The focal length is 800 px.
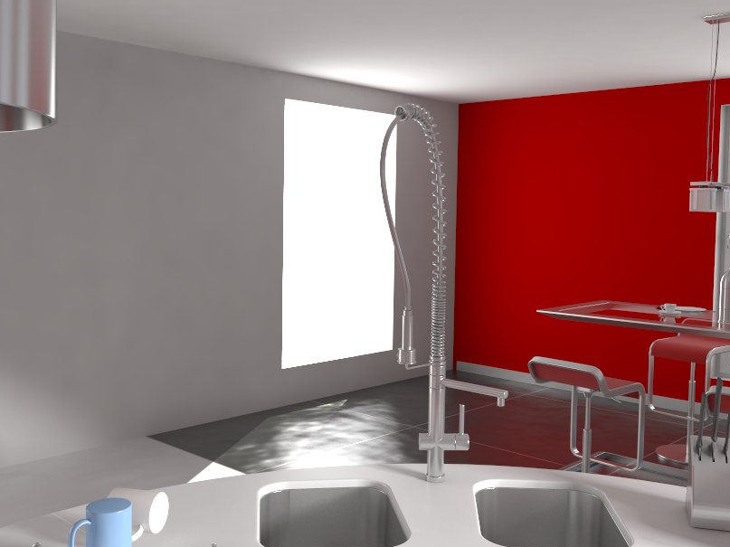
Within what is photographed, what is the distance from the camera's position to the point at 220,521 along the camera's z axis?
1.73 meters

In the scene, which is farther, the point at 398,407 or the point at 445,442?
the point at 398,407

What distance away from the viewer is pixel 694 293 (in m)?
6.23

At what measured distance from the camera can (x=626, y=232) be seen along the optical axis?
660 centimetres

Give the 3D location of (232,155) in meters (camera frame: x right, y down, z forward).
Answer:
(-0.96, -0.86, 5.84)

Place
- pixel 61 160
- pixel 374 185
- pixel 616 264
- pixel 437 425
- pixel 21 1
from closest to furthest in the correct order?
pixel 21 1 < pixel 437 425 < pixel 61 160 < pixel 616 264 < pixel 374 185

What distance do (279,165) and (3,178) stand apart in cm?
209

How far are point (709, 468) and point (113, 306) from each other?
4247 millimetres

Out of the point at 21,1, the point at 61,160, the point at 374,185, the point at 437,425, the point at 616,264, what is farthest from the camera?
the point at 374,185

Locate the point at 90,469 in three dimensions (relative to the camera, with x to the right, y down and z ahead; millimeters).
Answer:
(-1608, 1152, 4779)

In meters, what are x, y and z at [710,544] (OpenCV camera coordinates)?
(0.70, 0.55, 1.63)

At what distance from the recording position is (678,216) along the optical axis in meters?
6.29

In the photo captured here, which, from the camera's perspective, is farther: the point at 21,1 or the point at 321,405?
the point at 321,405

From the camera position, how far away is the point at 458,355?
25.8ft

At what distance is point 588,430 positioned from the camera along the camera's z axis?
3.94 m

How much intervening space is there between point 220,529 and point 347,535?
432mm

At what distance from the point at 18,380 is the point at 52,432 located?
1.35 feet

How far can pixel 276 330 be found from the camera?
625cm

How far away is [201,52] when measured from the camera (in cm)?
545

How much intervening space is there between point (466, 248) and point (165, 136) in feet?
11.0

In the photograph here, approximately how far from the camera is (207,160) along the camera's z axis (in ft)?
18.7

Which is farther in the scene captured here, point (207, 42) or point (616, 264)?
point (616, 264)

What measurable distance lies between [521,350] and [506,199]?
4.60 feet
